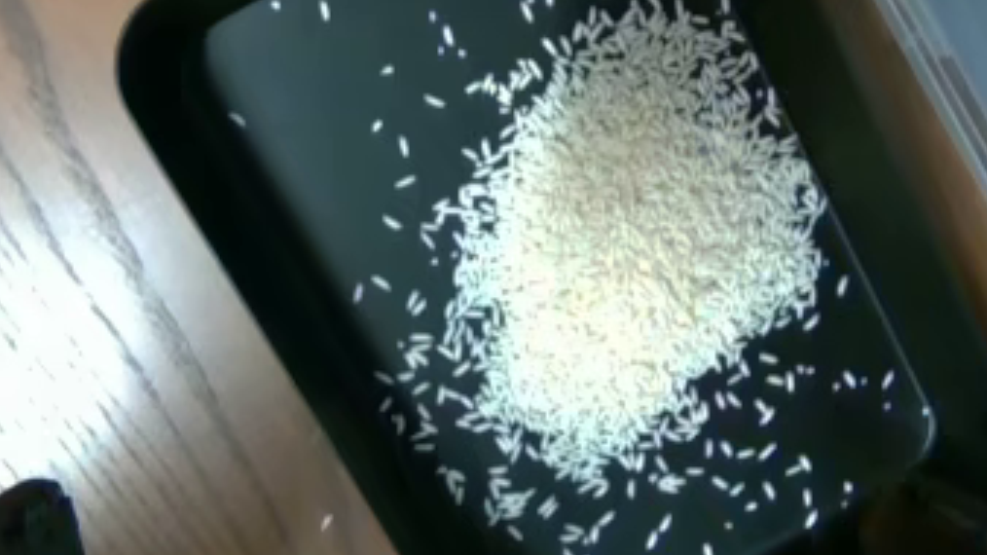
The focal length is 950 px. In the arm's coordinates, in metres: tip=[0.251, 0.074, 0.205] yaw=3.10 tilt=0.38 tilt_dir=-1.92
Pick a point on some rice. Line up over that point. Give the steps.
Rice: at (623, 235)
Where the gripper would land: (386, 232)
Offset right in the picture ≈ 0.077 m
Offset up in the picture ≈ -0.001 m
Picture right, in the arm's axes = (cos(yaw), sin(yaw)) = (cos(3.10), sin(3.10)) = (-0.999, 0.042)
Picture up, in the arm's axes = (-sin(yaw), cos(yaw)) = (-0.042, -0.999)
Move = offset right · picture right + offset up · picture up = 0.077 · (-0.999, 0.042) + (-0.001) · (-0.042, -0.999) = (-0.077, 0.004) m
Goal = tip + move = (0.251, 0.074) + (-0.077, 0.004) = (0.174, 0.078) m
Length of the move = √((-0.077)² + 0.004²) = 0.077 m
Lined up to begin with (within 0.02 m)? 0.077 ≥ 0.02, so no
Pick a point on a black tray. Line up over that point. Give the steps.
Black tray: at (185, 45)
Where the gripper would land: (386, 232)
Offset right in the picture ≈ -0.061 m
Offset up in the picture ≈ 0.057 m
Picture right, in the arm's axes = (cos(yaw), sin(yaw)) = (cos(3.10), sin(3.10)) = (-0.999, 0.042)
Picture up, in the arm's axes = (-sin(yaw), cos(yaw)) = (-0.042, -0.999)
Move = offset right · picture right + offset up · picture up = -0.061 · (-0.999, 0.042) + 0.057 · (-0.042, -0.999) = (0.059, -0.060) m
Goal = tip + move = (0.251, 0.074) + (0.059, -0.060) = (0.310, 0.014) m
Length of the move = √(0.059² + (-0.060)²) = 0.084 m
Lined up to begin with (within 0.02 m)? 0.084 ≥ 0.02, so no
